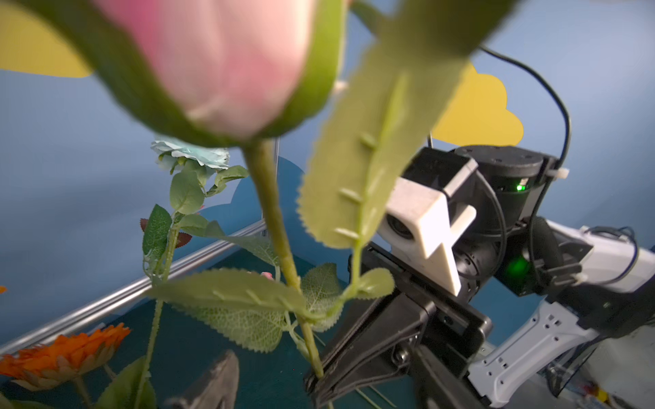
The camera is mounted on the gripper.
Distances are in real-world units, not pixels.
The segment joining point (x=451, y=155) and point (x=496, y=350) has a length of 0.50 metres.
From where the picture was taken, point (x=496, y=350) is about 0.45 metres away.
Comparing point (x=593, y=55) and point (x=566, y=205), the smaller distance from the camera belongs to point (x=593, y=55).
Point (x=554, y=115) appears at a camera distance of 0.48 metres.
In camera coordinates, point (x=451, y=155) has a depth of 0.12 metres.
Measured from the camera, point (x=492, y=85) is 0.51 metres away.
